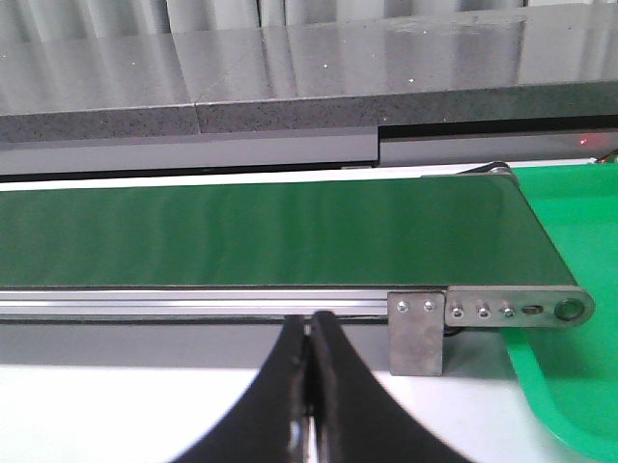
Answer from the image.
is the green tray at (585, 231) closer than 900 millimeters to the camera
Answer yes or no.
Yes

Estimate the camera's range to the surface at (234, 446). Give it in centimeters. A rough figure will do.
6 centimeters

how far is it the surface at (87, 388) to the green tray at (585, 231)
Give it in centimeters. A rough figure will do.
43 centimeters

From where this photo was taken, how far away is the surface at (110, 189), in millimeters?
441 millimeters

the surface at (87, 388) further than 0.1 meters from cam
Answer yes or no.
Yes

